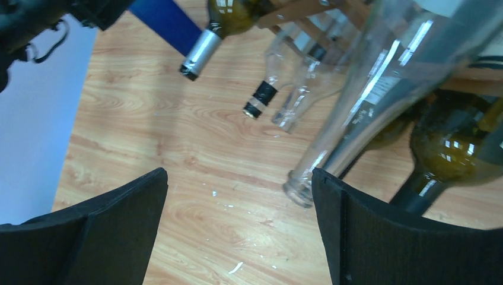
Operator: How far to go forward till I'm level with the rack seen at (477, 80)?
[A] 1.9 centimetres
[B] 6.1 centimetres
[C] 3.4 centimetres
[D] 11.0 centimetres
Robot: [B] 6.1 centimetres
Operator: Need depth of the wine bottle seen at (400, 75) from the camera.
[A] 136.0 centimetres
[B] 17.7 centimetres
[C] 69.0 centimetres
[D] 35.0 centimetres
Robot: [B] 17.7 centimetres
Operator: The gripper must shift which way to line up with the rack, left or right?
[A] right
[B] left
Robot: [A] right
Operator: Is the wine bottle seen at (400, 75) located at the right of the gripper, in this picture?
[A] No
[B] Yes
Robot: [B] Yes
